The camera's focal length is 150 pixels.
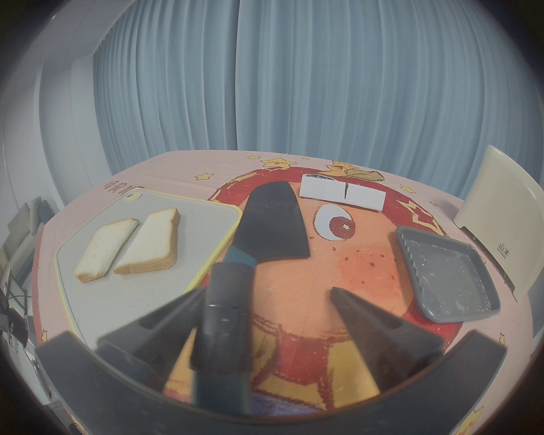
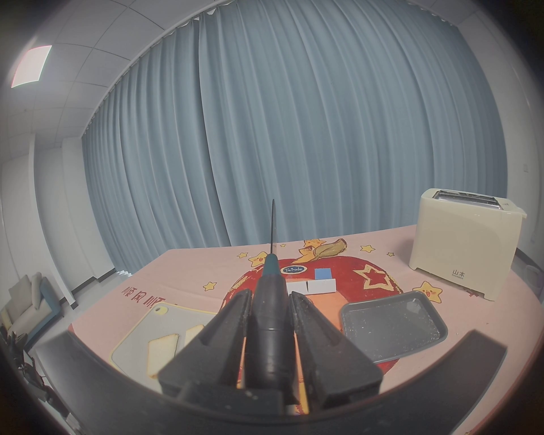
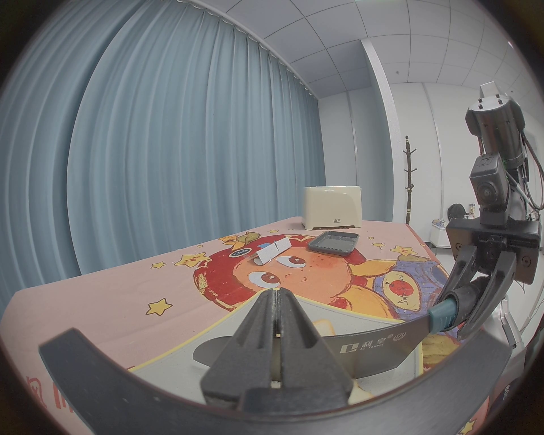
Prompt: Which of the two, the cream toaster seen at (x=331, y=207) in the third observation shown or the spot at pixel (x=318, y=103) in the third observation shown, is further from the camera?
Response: It's the spot at pixel (x=318, y=103) in the third observation shown.

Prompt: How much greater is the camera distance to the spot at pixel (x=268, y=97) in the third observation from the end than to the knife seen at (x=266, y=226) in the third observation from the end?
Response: 56.0 cm.

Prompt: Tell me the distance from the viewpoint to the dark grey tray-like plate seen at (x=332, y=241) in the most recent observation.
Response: Close to 38.5 cm.

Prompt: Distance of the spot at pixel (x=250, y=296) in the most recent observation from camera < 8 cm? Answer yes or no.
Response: no

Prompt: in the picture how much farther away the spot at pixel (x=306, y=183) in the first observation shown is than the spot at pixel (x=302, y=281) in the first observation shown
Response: Estimated 9.0 cm.

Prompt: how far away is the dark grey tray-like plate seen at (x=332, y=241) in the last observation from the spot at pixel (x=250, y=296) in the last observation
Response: Roughly 28.3 cm in a straight line.

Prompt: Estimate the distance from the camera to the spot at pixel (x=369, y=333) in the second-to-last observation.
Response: The spot at pixel (x=369, y=333) in the second-to-last observation sits about 15.5 cm away.

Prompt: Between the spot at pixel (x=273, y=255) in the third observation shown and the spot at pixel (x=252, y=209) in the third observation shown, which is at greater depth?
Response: The spot at pixel (x=252, y=209) in the third observation shown, by depth.

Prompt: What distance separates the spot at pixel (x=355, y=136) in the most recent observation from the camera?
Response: The camera is 226.4 cm from the spot at pixel (x=355, y=136) in the most recent observation.

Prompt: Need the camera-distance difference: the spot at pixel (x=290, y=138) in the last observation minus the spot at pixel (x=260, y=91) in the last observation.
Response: 46.0 cm more distance.

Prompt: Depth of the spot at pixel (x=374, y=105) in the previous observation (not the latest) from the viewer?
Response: The depth is 67.3 cm.

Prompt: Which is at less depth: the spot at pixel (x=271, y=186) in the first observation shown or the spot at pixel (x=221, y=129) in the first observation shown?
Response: The spot at pixel (x=271, y=186) in the first observation shown, it seems.

